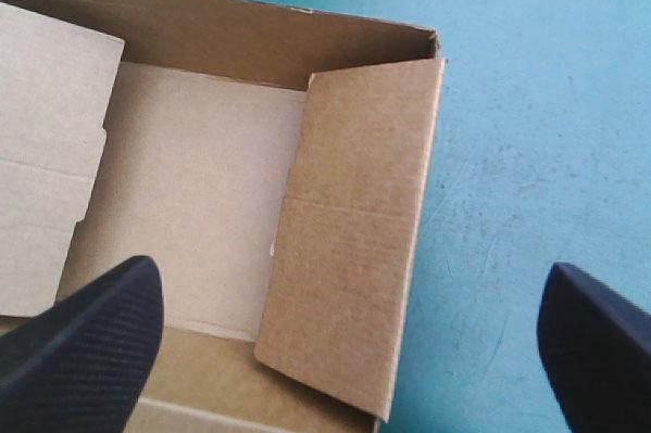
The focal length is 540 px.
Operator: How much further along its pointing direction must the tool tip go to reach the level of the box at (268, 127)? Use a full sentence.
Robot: The along-axis distance from the fingertips to the box at (268, 127) works out to 26cm.
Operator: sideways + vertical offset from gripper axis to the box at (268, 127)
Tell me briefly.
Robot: Move the gripper 6cm left and 4cm down.
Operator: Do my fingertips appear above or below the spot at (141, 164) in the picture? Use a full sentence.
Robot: In the picture, the fingertips are below the spot at (141, 164).
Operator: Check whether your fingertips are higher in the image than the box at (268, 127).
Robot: No.
